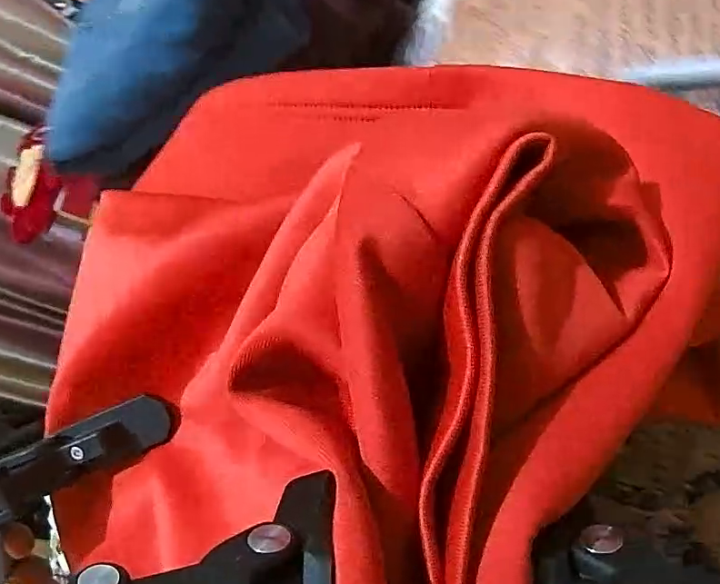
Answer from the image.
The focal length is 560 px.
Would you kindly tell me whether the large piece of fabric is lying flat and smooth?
No, it's rumpled.

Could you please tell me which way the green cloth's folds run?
The cloth is red, not green.

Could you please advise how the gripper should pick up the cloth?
Gently pinch a raised fold.

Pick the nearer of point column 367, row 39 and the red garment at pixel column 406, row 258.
The red garment at pixel column 406, row 258.

